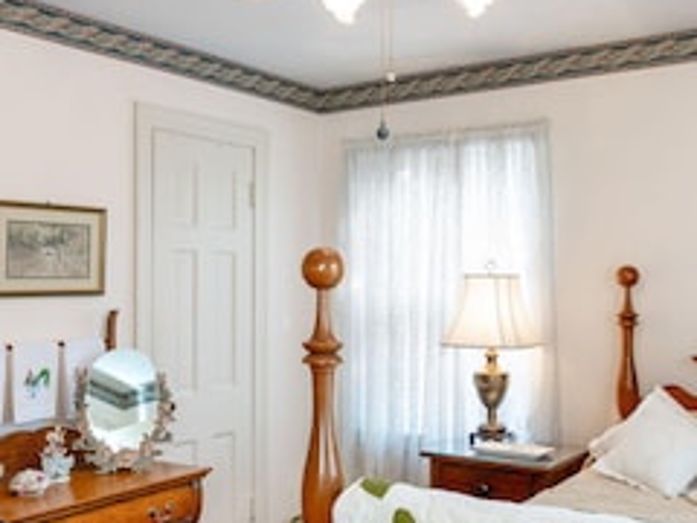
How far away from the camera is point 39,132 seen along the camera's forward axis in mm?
3353

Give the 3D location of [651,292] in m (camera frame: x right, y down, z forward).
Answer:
(1.33, 0.14, 3.66)

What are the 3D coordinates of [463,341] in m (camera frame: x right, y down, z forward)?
(0.51, 0.36, 3.72)

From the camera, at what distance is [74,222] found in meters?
3.45

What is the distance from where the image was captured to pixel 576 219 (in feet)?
12.7

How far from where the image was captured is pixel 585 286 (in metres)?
3.85

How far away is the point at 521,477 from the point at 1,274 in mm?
2209

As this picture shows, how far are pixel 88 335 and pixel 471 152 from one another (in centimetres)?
199

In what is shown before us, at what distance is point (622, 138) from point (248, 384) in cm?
215

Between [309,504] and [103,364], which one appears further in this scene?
[103,364]

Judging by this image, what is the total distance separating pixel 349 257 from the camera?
14.8 ft

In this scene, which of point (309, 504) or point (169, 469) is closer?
point (309, 504)

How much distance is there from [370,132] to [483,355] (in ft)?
4.43

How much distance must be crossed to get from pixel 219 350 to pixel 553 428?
1628mm

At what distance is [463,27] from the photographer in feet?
11.6

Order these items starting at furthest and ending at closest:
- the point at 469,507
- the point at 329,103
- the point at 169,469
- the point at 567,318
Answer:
the point at 329,103, the point at 567,318, the point at 169,469, the point at 469,507

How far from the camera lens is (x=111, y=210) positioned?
3.63 meters

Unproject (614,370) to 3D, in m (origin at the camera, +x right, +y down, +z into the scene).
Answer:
(1.20, 0.49, 3.76)

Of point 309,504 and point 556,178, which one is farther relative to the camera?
point 556,178

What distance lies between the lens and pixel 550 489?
3.28 metres

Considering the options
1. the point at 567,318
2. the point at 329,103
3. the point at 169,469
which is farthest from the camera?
the point at 329,103

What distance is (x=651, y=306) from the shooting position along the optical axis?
12.0 ft

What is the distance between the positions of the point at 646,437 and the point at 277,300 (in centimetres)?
206
